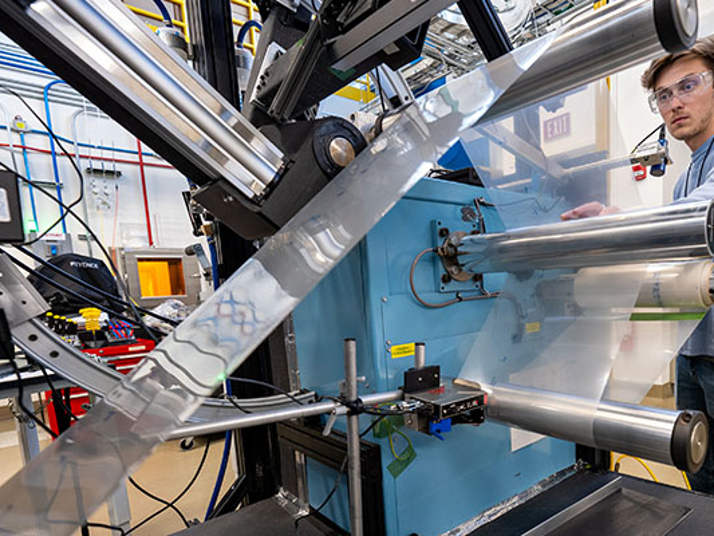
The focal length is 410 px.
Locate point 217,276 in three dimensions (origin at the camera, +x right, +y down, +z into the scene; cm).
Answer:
(-39, 3, 132)

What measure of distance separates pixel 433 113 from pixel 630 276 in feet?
1.69

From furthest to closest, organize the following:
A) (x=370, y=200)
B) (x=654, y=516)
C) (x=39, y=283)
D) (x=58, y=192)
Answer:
1. (x=58, y=192)
2. (x=39, y=283)
3. (x=654, y=516)
4. (x=370, y=200)

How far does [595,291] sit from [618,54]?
0.48 meters

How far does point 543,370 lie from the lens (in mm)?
813

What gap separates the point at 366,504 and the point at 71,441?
49 centimetres

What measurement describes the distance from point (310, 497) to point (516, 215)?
80cm

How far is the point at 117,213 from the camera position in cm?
398

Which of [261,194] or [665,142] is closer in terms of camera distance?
[261,194]

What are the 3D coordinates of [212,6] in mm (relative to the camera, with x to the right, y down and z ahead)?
(-326, -622, 1060)

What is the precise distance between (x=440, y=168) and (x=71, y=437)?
99 cm

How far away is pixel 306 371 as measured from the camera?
3.22 ft

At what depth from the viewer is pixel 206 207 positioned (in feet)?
2.25

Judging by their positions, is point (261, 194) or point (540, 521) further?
point (540, 521)

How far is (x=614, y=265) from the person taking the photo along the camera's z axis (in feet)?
2.49

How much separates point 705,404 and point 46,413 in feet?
11.5

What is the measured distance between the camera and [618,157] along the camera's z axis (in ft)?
2.89

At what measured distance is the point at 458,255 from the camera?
2.89 ft

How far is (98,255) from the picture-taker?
4027mm

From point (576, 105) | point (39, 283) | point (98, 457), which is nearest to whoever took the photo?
point (98, 457)

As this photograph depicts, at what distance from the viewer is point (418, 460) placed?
85cm

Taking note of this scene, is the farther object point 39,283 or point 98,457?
point 39,283

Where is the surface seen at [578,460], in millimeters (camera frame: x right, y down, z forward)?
(641, 556, 1091)
